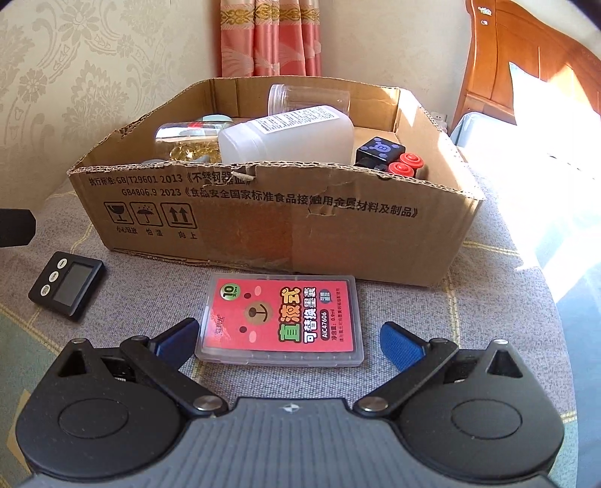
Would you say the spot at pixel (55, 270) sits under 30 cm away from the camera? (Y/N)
Y
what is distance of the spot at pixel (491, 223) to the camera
The depth is 22.7 cm.
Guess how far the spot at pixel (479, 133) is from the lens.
It's 81.8 cm away.
